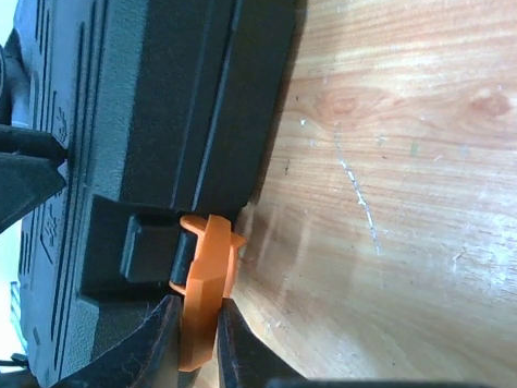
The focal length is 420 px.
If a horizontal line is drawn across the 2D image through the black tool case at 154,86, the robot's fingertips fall below it.
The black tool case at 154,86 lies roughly 7.4 centimetres from the fingertips.
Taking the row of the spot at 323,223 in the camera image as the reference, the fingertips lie below it.
